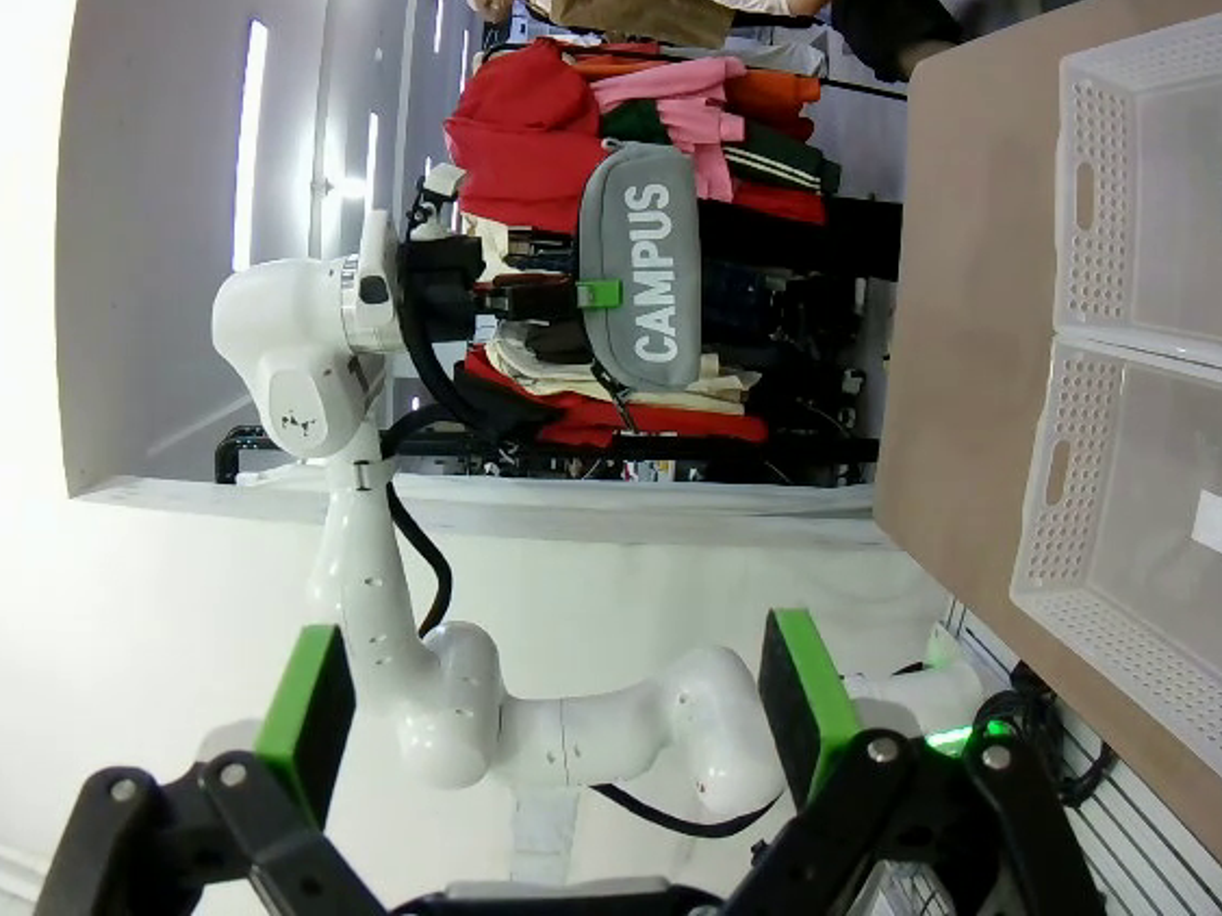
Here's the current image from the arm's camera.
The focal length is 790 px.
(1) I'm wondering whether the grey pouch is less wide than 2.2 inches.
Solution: no
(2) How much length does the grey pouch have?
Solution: 8.1 inches
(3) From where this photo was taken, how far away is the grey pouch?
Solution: 24.9 inches
